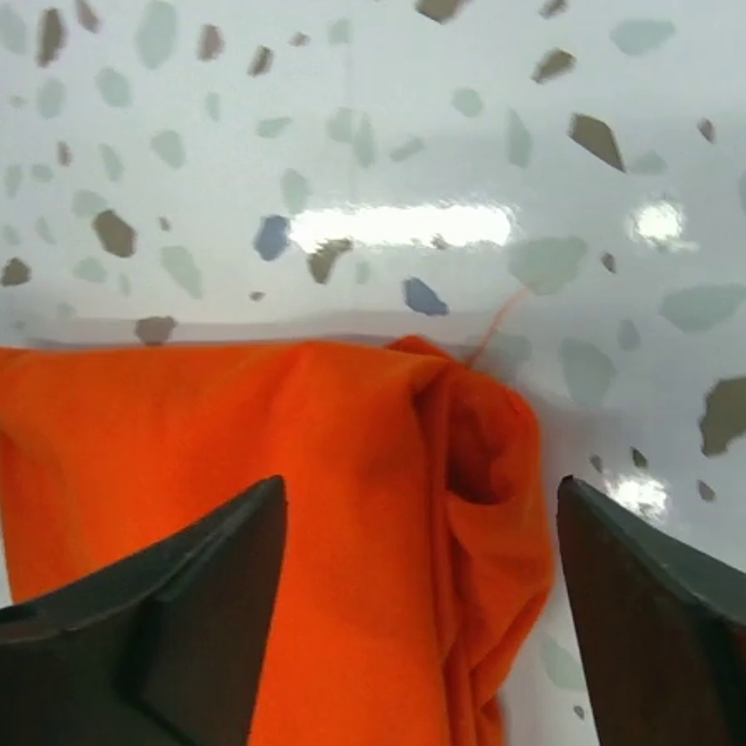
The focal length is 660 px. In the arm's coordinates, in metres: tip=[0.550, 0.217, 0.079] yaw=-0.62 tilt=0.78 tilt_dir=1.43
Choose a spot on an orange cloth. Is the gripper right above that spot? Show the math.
Orange cloth: at (418, 565)
Spot straight below the gripper: (480, 446)
Offset right in the image ≈ -0.010 m
Offset up in the image ≈ -0.029 m
Image right, in the arm's axes = (cos(yaw), sin(yaw)) = (cos(-0.62), sin(-0.62)) = (0.814, -0.581)
Image up, in the arm's axes = (-sin(yaw), cos(yaw)) = (0.581, 0.814)
Move = offset right × image right + offset up × image up = -0.010 × (0.814, -0.581) + (-0.029) × (0.581, 0.814) = (-0.025, -0.018) m
New position = tip + move = (0.550, 0.217) + (-0.025, -0.018) = (0.525, 0.199) m
Length of the move = √((-0.025)² + (-0.018)²) = 0.031 m
Lined up (within 0.02 m)? 0.031 ≥ 0.02, so no
